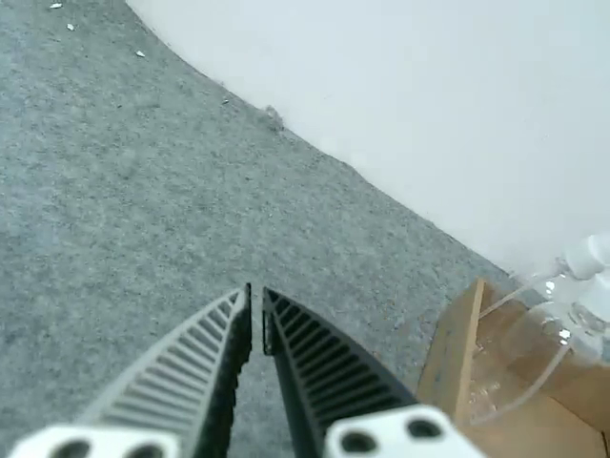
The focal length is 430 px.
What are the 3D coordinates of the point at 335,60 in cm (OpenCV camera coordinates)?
(3.2, -18.3, 45.9)

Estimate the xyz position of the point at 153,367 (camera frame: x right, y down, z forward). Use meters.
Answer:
(-0.032, 0.028, 0.090)

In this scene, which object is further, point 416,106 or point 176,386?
point 416,106

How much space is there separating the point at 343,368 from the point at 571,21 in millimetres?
399

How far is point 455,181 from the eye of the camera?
0.47 meters

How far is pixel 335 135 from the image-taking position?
1.651ft

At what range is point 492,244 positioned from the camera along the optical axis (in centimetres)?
49.2

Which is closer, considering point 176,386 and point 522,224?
point 176,386

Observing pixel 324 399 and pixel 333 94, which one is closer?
pixel 324 399

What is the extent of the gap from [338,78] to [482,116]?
0.504ft

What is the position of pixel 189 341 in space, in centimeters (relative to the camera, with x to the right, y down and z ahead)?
(-2.7, 2.5, 9.9)

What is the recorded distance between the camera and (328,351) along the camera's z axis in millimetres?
100

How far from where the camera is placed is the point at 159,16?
0.52m

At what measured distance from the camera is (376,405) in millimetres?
83

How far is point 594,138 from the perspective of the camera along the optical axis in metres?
0.39

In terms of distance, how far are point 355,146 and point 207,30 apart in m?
0.22

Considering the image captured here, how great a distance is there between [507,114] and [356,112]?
0.496 ft

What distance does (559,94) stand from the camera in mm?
389

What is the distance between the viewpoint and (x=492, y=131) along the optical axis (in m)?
0.43

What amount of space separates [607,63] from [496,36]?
0.309 feet

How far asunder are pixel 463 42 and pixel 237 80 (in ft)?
0.84
